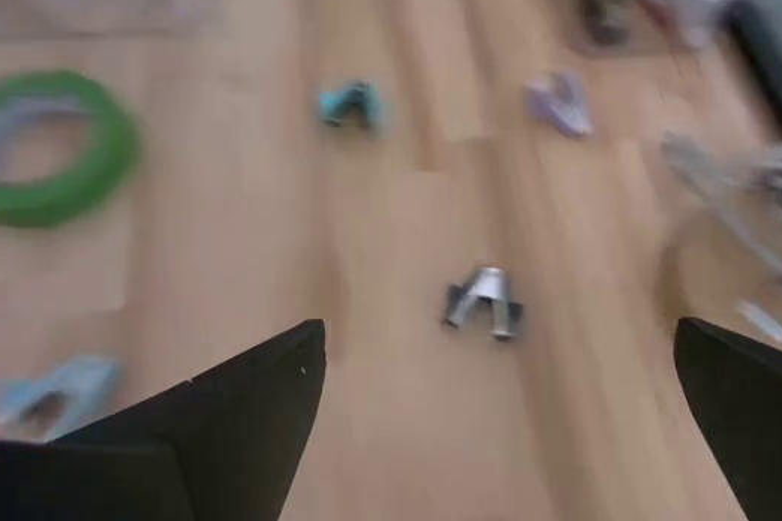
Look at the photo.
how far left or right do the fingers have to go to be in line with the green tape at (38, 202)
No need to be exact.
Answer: Left: 0.29 m
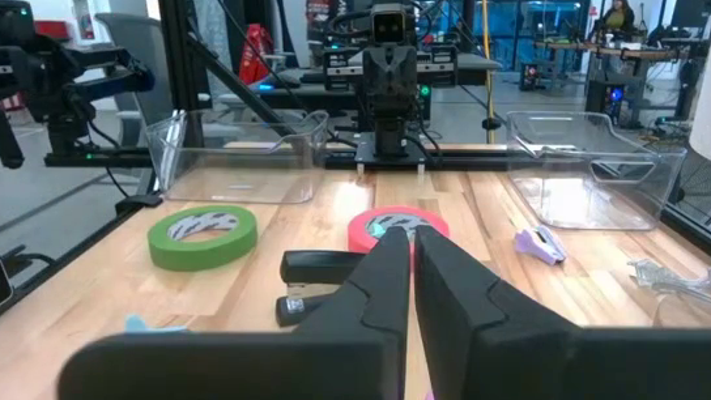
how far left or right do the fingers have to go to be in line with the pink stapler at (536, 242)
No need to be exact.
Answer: Right: 0.18 m
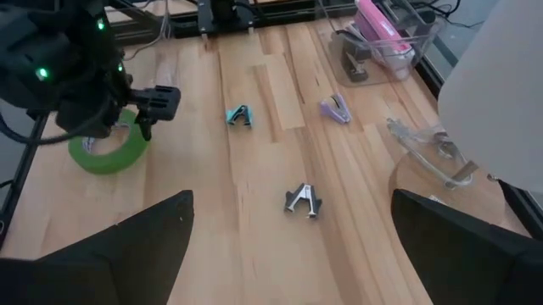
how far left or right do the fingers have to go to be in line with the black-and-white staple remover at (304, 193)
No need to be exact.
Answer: Right: 0.04 m
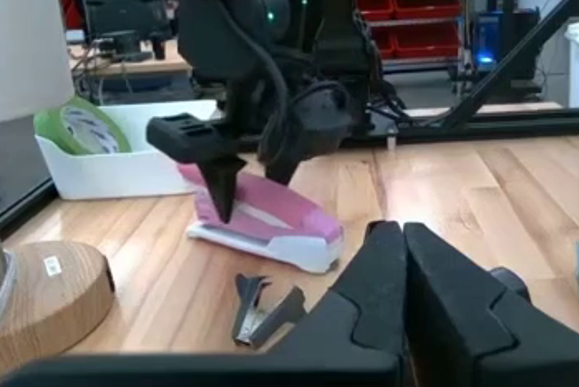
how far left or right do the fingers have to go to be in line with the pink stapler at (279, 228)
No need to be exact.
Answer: Left: 0.08 m
